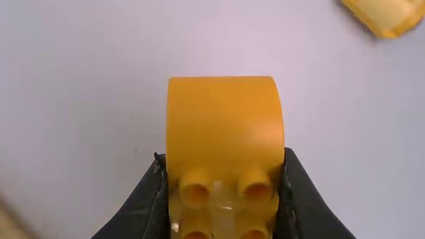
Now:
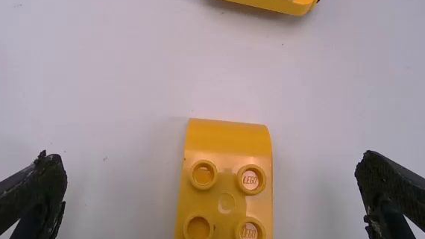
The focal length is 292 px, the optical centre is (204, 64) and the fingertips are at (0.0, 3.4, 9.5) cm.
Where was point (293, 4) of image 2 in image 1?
[380, 33]
